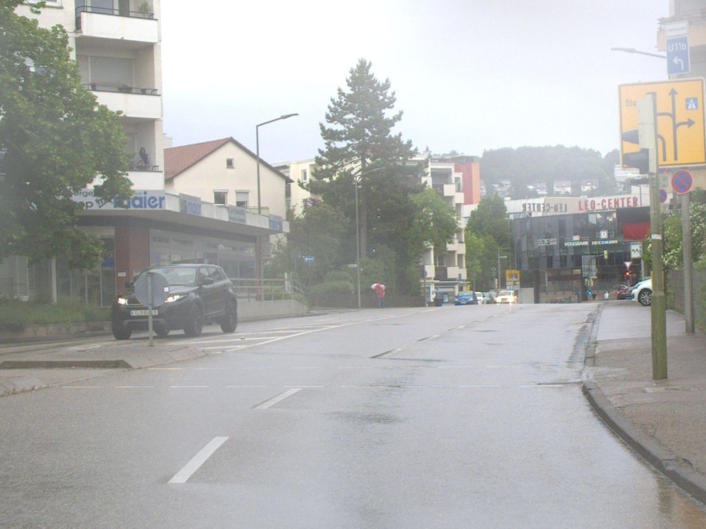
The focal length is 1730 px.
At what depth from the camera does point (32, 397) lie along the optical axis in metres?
19.6

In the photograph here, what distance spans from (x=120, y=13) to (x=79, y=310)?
22.2 m

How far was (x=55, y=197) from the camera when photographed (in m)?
46.4

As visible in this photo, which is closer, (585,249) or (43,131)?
(585,249)

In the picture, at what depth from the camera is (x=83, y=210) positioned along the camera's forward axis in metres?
48.1

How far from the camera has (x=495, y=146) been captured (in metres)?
30.3

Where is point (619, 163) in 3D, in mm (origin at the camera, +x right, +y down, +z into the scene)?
(4612, -1738, 30026)

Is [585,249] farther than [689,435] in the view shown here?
Yes

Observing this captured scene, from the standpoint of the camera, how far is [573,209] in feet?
99.2

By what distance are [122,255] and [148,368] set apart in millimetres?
34787

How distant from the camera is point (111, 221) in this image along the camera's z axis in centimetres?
5598

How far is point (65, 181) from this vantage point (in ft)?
151

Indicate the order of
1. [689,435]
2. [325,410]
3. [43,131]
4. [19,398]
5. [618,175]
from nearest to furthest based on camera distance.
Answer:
[689,435] → [325,410] → [19,398] → [618,175] → [43,131]

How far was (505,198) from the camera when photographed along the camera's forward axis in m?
30.2

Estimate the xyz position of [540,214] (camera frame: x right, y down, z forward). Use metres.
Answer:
(3.28, -0.87, 30.29)

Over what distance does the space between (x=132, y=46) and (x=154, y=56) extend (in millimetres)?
1177

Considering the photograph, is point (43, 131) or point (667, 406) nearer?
point (667, 406)

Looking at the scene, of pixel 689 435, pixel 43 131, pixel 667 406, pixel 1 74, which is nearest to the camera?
pixel 689 435

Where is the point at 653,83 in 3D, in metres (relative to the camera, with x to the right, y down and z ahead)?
(5.19, -3.11, 29.97)

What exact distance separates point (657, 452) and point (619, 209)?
1757 centimetres

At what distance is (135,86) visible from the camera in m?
64.4

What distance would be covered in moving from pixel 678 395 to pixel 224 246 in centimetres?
5141

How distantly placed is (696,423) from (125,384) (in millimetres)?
9271
